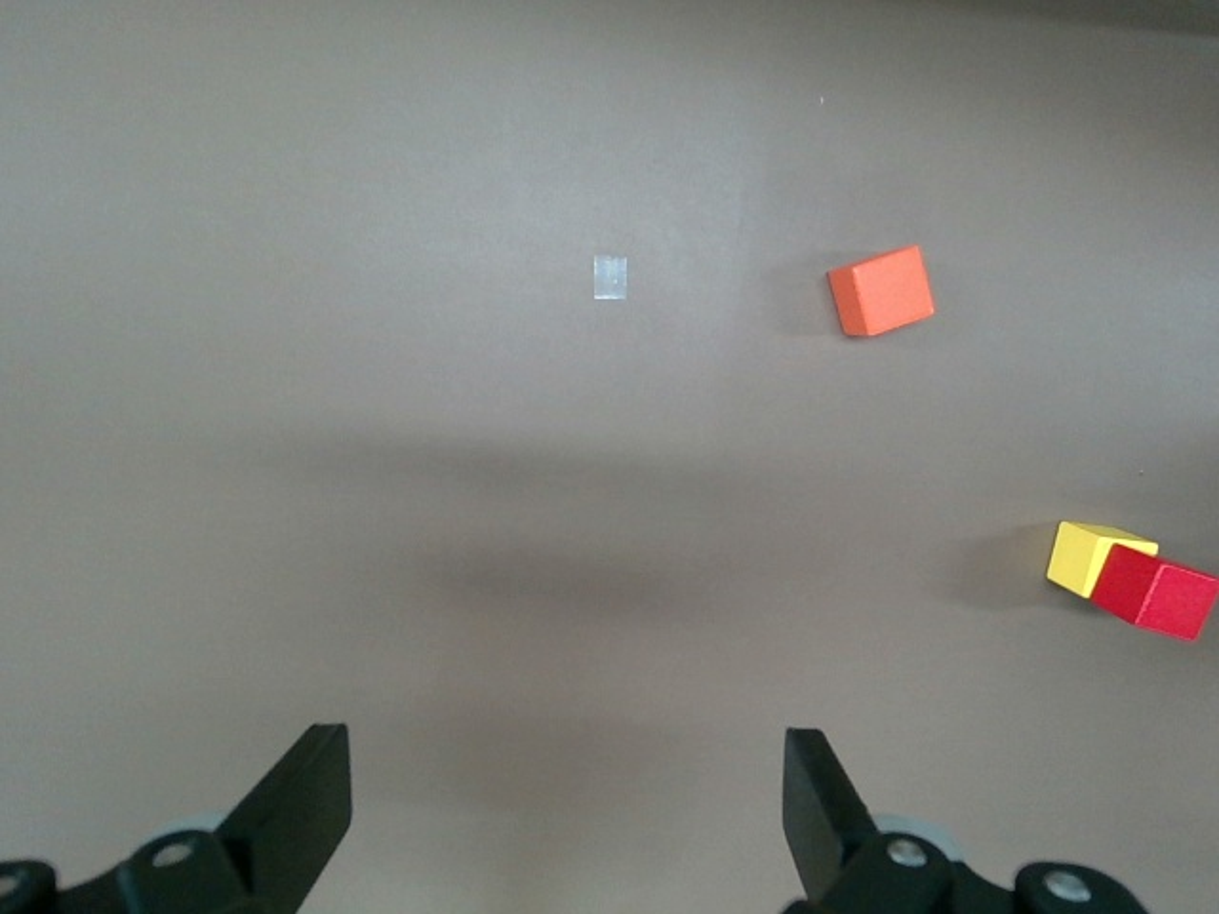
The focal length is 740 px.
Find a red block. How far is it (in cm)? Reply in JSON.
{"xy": [1166, 598], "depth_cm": 50.3}
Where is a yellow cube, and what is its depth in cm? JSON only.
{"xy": [1080, 543], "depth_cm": 57.2}
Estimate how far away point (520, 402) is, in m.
0.546
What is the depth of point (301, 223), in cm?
51.2
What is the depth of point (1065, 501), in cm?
59.2
